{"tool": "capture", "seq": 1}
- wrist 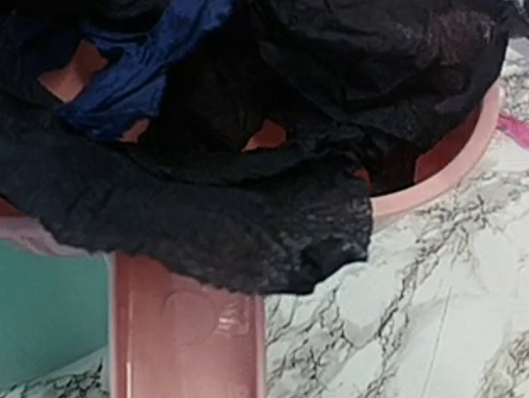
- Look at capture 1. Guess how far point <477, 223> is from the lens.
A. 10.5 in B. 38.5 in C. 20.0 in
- C.
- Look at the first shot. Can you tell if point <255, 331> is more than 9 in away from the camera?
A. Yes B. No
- B.
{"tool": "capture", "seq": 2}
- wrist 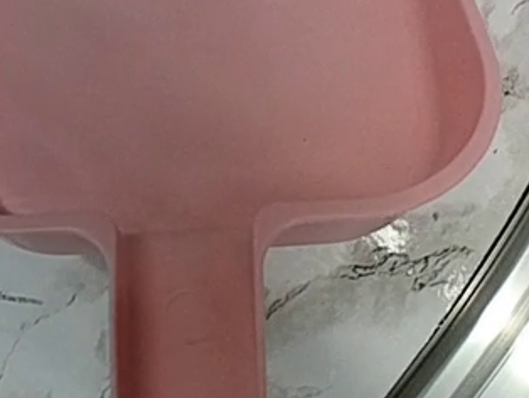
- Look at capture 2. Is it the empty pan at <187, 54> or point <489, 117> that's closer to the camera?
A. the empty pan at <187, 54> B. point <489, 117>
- B.
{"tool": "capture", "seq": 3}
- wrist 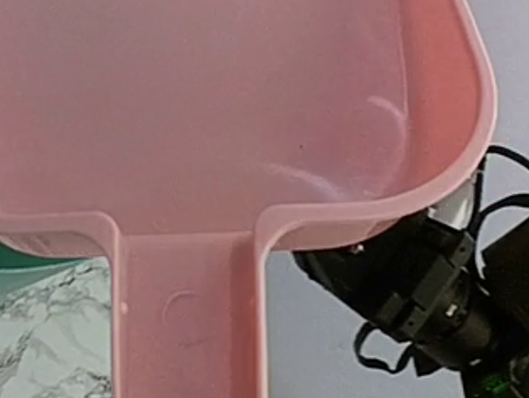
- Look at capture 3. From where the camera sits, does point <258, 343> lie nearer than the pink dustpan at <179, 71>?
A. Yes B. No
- A.
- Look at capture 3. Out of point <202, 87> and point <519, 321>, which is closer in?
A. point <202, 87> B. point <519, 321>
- A.
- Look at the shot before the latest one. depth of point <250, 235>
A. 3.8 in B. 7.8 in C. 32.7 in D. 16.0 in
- A.
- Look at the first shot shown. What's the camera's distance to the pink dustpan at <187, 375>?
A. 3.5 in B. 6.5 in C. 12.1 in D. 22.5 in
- A.
